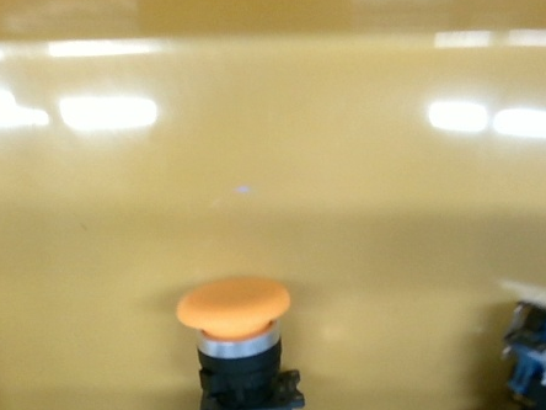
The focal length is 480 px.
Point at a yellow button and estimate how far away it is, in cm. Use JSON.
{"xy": [231, 309], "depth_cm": 15.8}
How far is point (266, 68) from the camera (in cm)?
16.7
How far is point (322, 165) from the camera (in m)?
0.17
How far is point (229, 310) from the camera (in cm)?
15.8
